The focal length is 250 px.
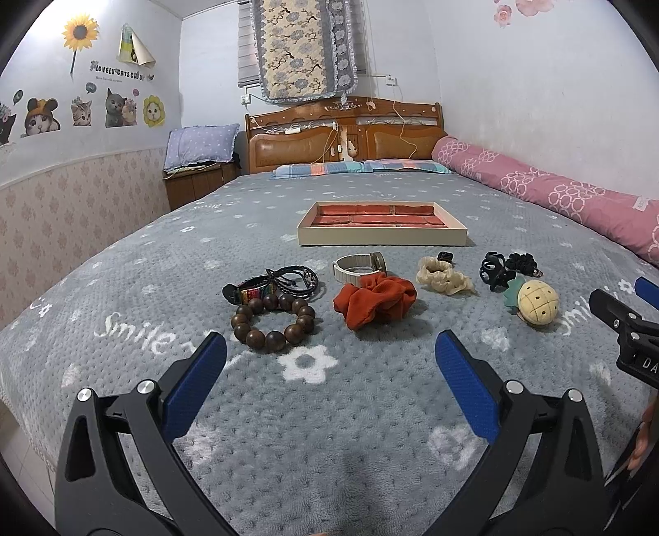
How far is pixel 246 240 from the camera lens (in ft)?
1.748

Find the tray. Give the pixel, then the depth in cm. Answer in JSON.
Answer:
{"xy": [383, 239], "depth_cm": 46.7}

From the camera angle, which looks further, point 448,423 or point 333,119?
point 333,119

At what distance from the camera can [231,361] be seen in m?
0.214

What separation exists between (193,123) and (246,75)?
0.703m

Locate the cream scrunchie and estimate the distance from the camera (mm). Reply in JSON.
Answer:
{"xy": [443, 278], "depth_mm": 288}

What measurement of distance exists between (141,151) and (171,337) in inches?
79.53

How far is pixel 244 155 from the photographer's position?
6.751 feet

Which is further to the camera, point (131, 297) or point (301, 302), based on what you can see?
point (131, 297)

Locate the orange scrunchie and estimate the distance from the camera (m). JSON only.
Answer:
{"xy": [375, 303], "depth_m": 0.220}

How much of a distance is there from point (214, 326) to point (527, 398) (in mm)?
280

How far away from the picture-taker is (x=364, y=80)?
185.7cm

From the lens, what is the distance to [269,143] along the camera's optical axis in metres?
1.984

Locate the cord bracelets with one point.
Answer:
[284,283]

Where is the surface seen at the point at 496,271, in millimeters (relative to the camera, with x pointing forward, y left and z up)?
(297, -231, -12)

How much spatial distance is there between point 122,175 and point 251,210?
137.1cm

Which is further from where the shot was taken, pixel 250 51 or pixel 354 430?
pixel 250 51

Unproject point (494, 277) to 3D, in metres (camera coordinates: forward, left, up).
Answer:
(0.299, -0.228, -0.021)

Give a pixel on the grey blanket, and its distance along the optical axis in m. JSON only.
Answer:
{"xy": [371, 433], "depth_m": 0.147}

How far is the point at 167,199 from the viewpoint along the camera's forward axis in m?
1.874

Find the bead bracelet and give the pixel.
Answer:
[273, 324]

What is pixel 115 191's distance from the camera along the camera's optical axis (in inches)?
48.55

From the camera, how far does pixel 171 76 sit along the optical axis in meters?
1.605
